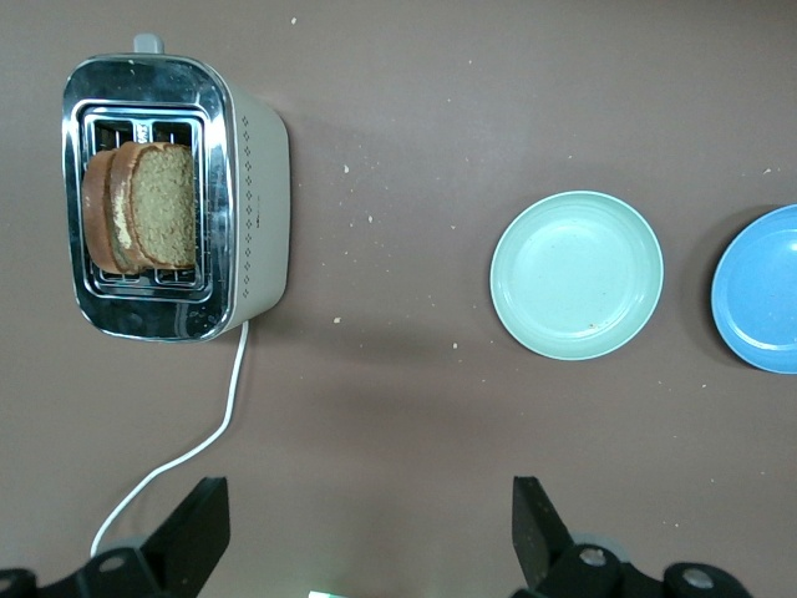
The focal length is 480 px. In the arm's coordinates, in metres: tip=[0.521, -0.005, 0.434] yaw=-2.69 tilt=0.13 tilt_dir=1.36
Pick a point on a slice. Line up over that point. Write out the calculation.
Slice: at (153, 211)
Where the gripper would land: (423, 285)
Error right in the picture ≈ -0.216 m
Error up in the picture ≈ 0.095 m
Picture right, in the arm's axes = (cos(yaw), sin(yaw)) = (cos(-2.69), sin(-2.69)) = (-0.900, -0.436)
Picture up, in the arm's axes = (-sin(yaw), cos(yaw)) = (0.436, -0.900)
Move = error right × picture right + error up × picture up = -0.216 × (-0.900, -0.436) + 0.095 × (0.436, -0.900) = (0.236, 0.009) m
Target = tip + move = (0.521, -0.005) + (0.236, 0.009) = (0.757, 0.004) m
Distance to move = √(0.236² + 0.009²) = 0.236 m
Already lined up (within 0.02 m)? 0.236 ≥ 0.02, so no
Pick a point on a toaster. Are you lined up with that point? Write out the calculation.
Toaster: at (142, 96)
Where the gripper would land: (423, 285)
Error right in the picture ≈ -0.227 m
Error up in the picture ≈ 0.190 m
Picture right, in the arm's axes = (cos(yaw), sin(yaw)) = (cos(-2.69), sin(-2.69)) = (-0.900, -0.436)
Picture up, in the arm's axes = (-sin(yaw), cos(yaw)) = (0.436, -0.900)
Move = error right × picture right + error up × picture up = -0.227 × (-0.900, -0.436) + 0.190 × (0.436, -0.900) = (0.287, -0.072) m
Target = tip + move = (0.521, -0.005) + (0.287, -0.072) = (0.808, -0.077) m
Distance to move = √(0.287² + (-0.072)²) = 0.296 m
Lined up (within 0.02 m)? 0.296 ≥ 0.02, so no
